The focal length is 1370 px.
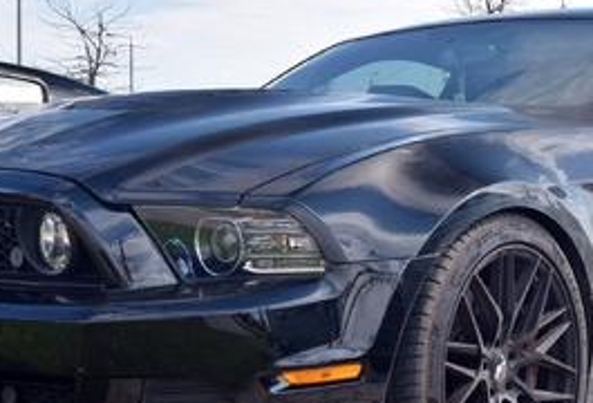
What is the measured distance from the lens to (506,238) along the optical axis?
11.6 feet

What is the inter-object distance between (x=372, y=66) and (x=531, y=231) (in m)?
1.46

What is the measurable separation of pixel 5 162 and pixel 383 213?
1.00m

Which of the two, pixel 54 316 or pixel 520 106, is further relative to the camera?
pixel 520 106

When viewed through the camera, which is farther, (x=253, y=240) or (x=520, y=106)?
(x=520, y=106)

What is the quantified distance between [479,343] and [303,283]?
580 mm

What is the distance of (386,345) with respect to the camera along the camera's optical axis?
10.6ft

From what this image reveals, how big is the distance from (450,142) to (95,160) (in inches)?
36.1

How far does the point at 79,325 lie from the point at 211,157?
54 cm

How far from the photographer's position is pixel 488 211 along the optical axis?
3460 millimetres

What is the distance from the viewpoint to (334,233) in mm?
3181

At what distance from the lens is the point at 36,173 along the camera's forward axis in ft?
11.1

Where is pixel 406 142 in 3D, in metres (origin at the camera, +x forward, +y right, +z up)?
(3.47, 0.28, 0.15)

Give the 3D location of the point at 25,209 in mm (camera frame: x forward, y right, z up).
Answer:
(3356, -658, -19)

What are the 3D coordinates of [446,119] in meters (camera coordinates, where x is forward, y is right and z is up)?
(3.77, 0.42, 0.23)

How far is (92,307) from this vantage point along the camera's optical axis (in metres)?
3.13

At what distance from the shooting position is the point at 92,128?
369 cm

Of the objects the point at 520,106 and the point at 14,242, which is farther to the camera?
the point at 520,106

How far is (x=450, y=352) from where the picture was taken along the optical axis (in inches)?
135

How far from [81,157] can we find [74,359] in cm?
56

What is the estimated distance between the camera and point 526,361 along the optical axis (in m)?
3.60
